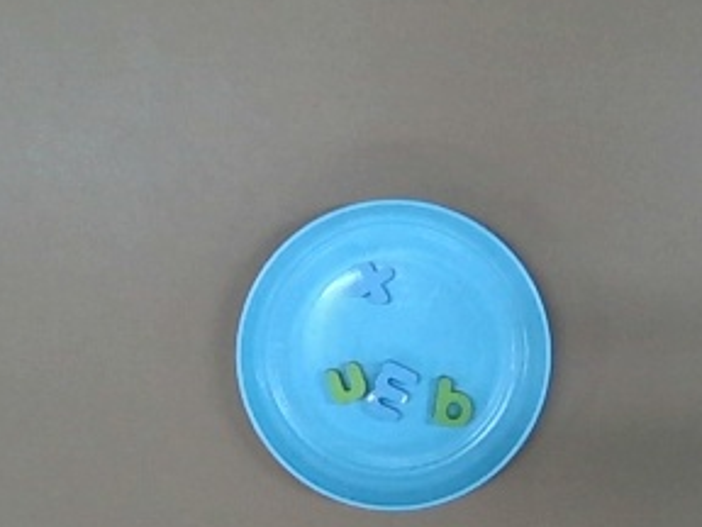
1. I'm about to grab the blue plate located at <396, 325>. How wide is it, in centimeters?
19.9 centimeters.
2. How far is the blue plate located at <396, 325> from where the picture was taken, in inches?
24.4 inches.
